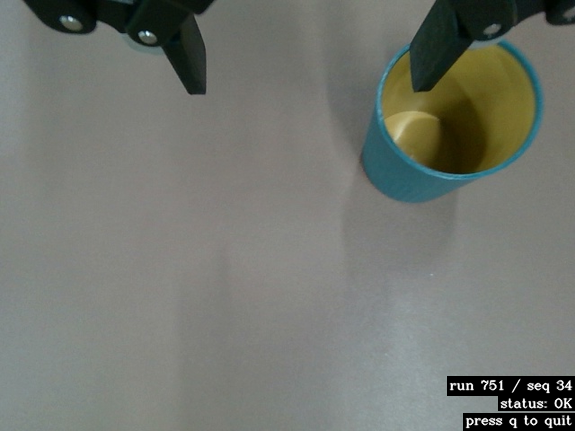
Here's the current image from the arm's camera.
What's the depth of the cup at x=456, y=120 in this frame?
roughly 24.3 cm

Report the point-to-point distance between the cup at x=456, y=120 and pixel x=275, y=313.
roughly 19.0 cm

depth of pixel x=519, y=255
roughly 24.2 cm

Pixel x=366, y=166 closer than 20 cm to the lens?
no

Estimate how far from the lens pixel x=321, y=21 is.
roughly 27.6 cm

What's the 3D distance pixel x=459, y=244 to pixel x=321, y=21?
roughly 20.3 cm

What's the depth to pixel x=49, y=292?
roughly 27.8 cm

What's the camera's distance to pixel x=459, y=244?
roughly 24.7 cm

